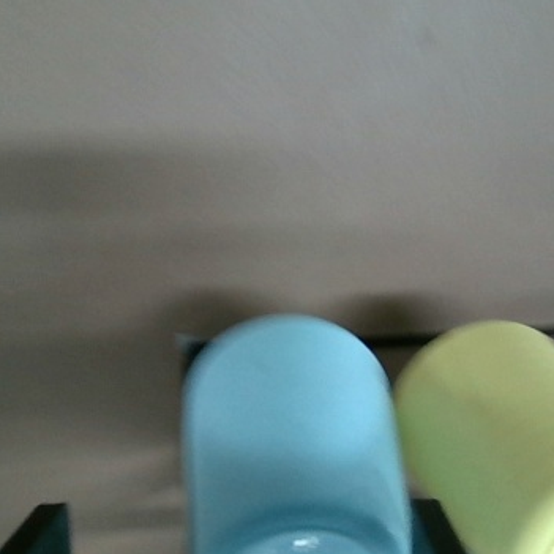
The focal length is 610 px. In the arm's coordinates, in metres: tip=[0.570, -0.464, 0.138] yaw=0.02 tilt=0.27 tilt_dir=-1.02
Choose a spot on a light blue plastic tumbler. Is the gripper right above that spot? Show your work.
Light blue plastic tumbler: pixel (294, 491)
Going straight down, the gripper lands at: (242, 515)
Gap right in the picture ≈ 0.013 m
Gap up in the picture ≈ 0.010 m
Picture right, in the arm's axes = (cos(yaw), sin(yaw)) = (cos(0.02), sin(0.02)) = (1.000, 0.020)
Picture up, in the arm's axes = (-sin(yaw), cos(yaw)) = (-0.020, 1.000)
Move = gap right * picture right + gap up * picture up = 0.013 * (1.000, 0.020) + 0.010 * (-0.020, 1.000) = (0.013, 0.010) m
New position = tip + move = (0.570, -0.464) + (0.013, 0.010) = (0.583, -0.454) m
Distance to move = sqrt(0.013^2 + 0.010^2) = 0.016 m
Lined up (within 0.02 m)? 0.016 < 0.02, so yes
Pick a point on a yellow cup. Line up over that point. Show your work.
Yellow cup: pixel (546, 479)
Going straight down, the gripper lands at: (242, 515)
Gap right in the picture ≈ 0.084 m
Gap up in the picture ≈ 0.005 m
Picture right, in the arm's axes = (cos(yaw), sin(yaw)) = (cos(0.02), sin(0.02)) = (1.000, 0.020)
Picture up, in the arm's axes = (-sin(yaw), cos(yaw)) = (-0.020, 1.000)
Move = gap right * picture right + gap up * picture up = 0.084 * (1.000, 0.020) + 0.005 * (-0.020, 1.000) = (0.084, 0.007) m
New position = tip + move = (0.570, -0.464) + (0.084, 0.007) = (0.654, -0.457) m
Distance to move = sqrt(0.084^2 + 0.007^2) = 0.084 m
Lined up already (within 0.02 m)? 0.084 >= 0.02, so no
